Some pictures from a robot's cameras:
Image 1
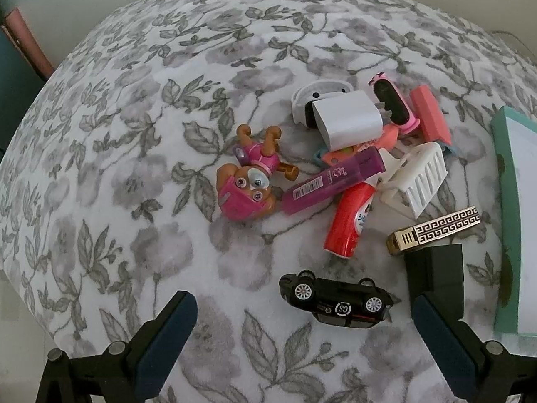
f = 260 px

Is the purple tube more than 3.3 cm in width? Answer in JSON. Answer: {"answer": false}
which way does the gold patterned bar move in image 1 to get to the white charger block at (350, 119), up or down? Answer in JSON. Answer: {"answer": "up"}
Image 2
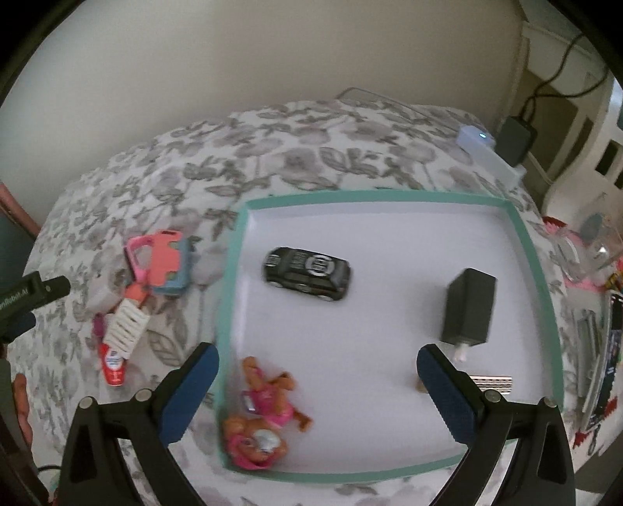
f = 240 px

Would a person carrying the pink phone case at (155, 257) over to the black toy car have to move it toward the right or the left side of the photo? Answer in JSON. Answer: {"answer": "right"}
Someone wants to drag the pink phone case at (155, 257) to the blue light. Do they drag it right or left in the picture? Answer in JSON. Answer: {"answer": "right"}
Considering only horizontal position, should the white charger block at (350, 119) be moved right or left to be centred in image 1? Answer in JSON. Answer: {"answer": "left"}
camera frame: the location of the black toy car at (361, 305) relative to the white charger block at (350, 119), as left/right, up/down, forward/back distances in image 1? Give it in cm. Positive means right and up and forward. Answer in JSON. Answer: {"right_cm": 0.3, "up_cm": -12.1, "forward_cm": -2.0}
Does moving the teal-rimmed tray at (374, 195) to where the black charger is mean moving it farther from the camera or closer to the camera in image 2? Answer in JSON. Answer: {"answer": "closer"}
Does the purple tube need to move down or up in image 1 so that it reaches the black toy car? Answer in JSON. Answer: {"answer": "down"}
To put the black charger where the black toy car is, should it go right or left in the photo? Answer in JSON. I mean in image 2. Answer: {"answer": "left"}
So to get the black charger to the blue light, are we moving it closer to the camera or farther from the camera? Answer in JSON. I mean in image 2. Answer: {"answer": "farther"}
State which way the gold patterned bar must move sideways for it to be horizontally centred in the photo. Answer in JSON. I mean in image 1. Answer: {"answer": "left"}
